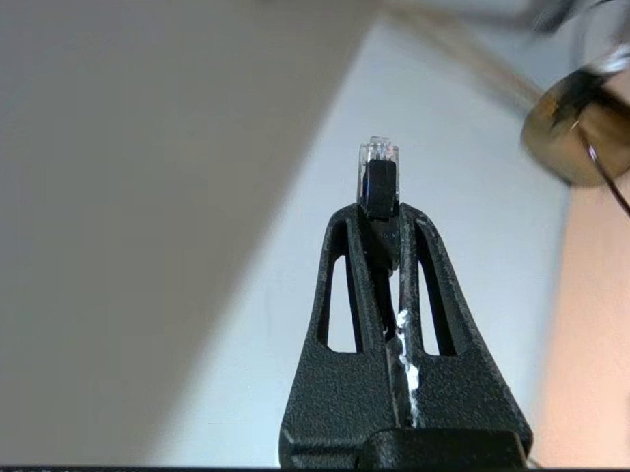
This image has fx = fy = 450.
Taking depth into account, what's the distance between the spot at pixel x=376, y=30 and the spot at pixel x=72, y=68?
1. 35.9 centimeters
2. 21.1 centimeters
1. 35.9 centimeters
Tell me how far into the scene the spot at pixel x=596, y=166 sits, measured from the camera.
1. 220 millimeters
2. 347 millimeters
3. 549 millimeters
3. 549 millimeters
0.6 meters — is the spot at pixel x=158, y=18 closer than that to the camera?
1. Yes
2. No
1. Yes
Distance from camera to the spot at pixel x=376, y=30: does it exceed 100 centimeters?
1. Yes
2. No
2. No
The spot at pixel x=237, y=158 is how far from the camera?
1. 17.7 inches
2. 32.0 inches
1. 17.7 inches
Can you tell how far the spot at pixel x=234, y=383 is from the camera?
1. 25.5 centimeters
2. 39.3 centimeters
2. 39.3 centimeters
